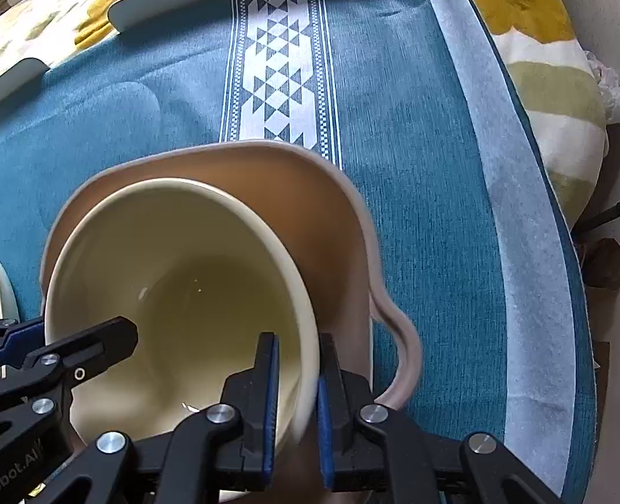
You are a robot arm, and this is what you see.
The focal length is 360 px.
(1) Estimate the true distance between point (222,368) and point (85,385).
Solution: Approximately 6.2 cm.
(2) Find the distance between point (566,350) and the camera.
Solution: Approximately 10.8 cm.
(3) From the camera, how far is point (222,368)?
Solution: Approximately 14.9 cm.
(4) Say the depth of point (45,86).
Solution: Approximately 26.1 cm.
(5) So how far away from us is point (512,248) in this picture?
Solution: Approximately 14.3 cm.
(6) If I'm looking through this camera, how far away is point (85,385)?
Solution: Approximately 11.6 cm.
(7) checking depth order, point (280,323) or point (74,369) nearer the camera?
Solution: Point (74,369).
